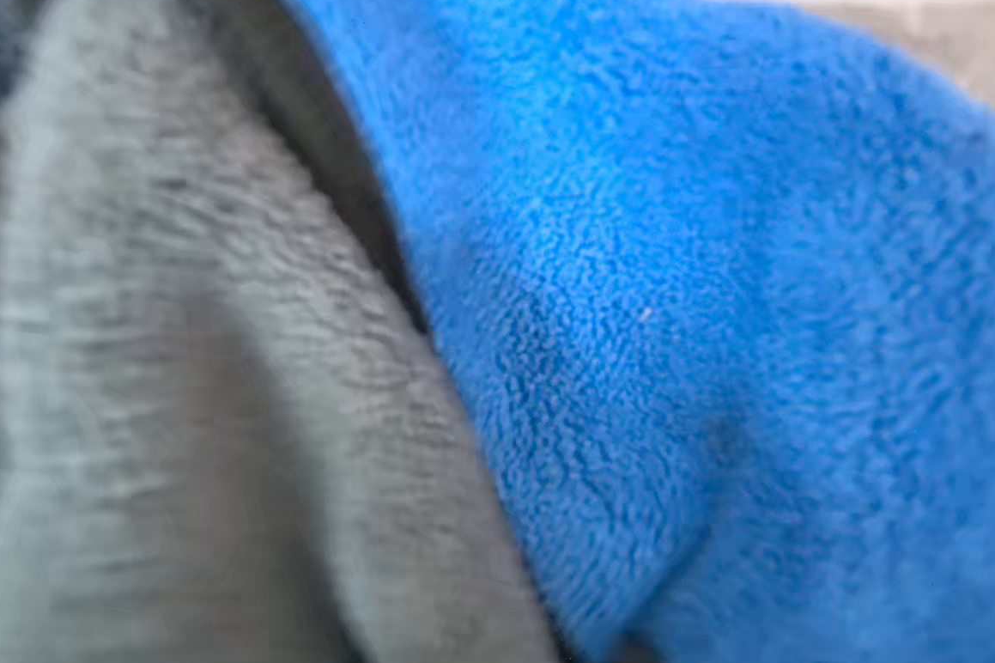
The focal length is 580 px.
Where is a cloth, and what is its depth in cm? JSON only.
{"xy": [666, 182], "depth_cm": 9.3}
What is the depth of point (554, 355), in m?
0.093
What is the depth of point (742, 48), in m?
0.091
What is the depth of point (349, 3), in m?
0.081
